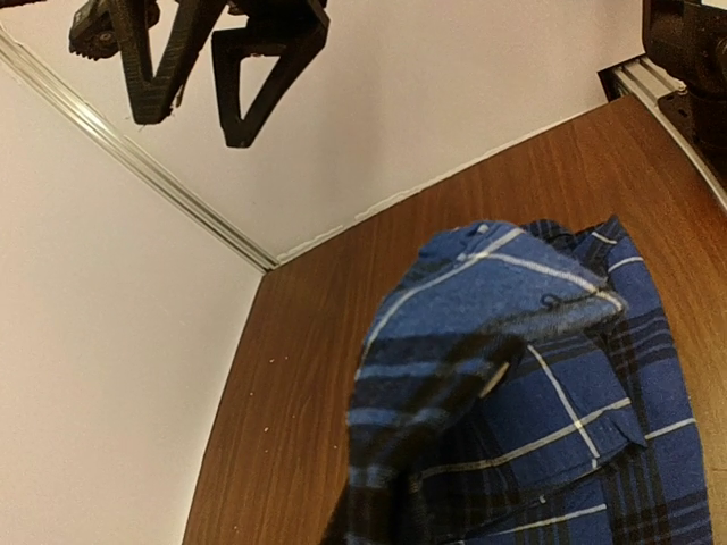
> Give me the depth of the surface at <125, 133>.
57.9 cm
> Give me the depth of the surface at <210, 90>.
50.4 cm
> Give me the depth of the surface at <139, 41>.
10.6 cm
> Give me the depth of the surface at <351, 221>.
64.6 cm
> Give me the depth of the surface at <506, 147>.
50.5 cm
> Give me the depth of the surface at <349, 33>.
42.1 cm
